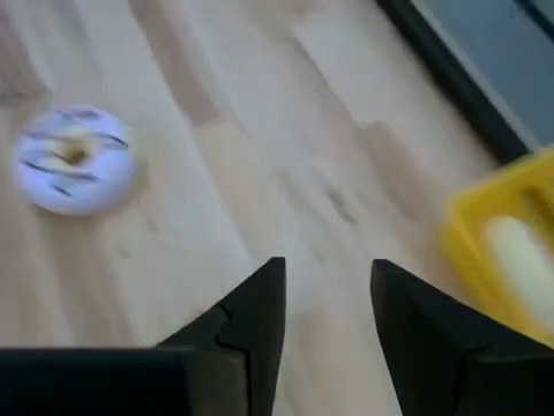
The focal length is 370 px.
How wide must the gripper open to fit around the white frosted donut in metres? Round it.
It's about 0.08 meters across.
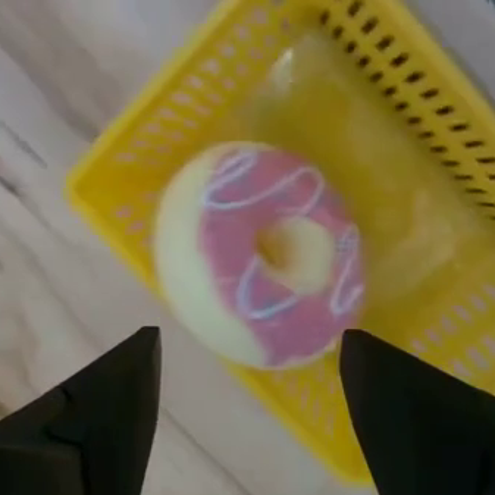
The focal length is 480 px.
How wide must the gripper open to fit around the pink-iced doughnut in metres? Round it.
It's about 0.07 meters across.
